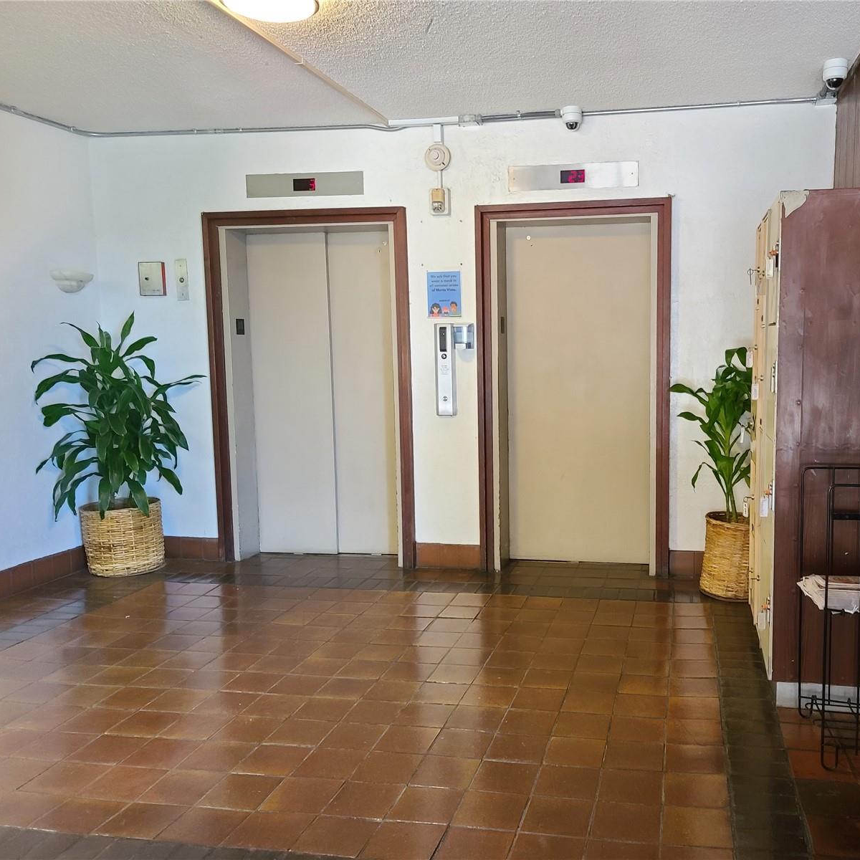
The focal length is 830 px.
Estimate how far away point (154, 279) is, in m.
5.357
